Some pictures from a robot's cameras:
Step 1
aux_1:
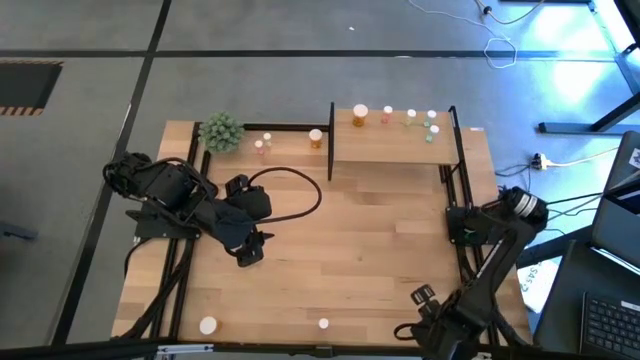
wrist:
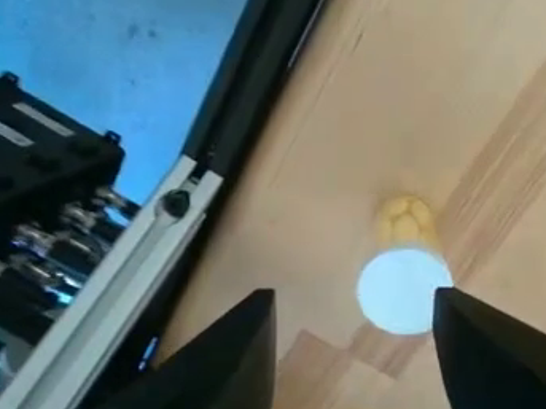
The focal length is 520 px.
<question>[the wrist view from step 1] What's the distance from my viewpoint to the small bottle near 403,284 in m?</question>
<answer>0.136</answer>
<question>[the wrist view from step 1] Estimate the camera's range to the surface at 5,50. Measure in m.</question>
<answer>1.184</answer>
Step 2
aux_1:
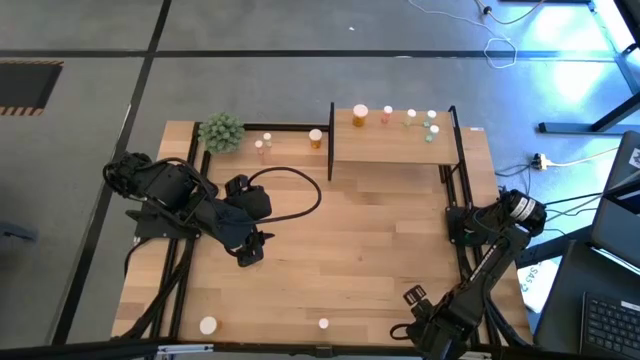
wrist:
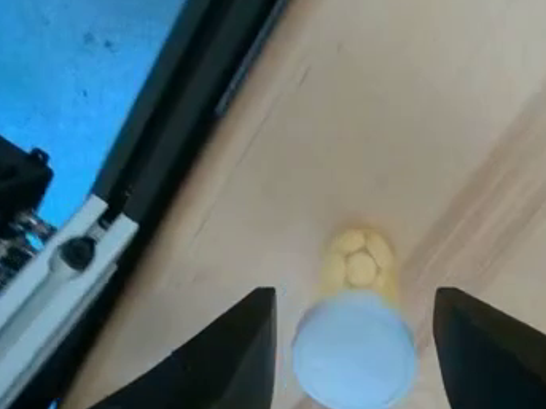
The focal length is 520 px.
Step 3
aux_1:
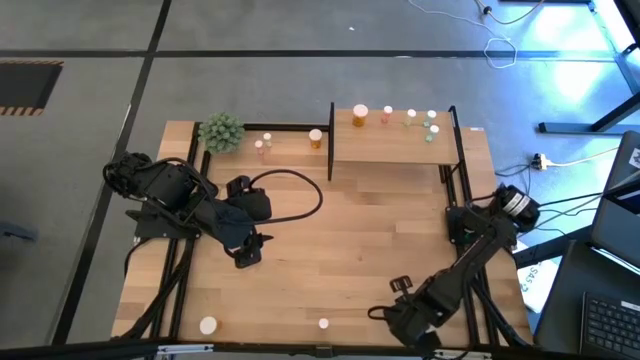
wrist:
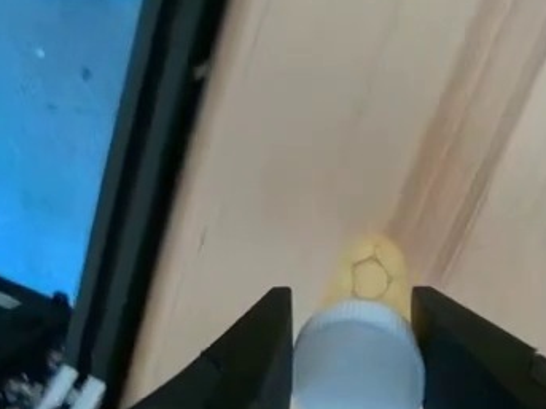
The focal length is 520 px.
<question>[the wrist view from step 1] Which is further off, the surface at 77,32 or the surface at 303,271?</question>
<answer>surface at 77,32</answer>
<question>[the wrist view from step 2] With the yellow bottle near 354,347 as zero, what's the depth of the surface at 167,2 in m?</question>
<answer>0.885</answer>
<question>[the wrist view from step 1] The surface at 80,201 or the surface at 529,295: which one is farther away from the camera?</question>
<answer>surface at 80,201</answer>
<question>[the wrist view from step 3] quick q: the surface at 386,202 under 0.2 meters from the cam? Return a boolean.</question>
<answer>true</answer>
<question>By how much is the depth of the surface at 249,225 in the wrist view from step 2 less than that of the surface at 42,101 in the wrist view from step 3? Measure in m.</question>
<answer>0.969</answer>
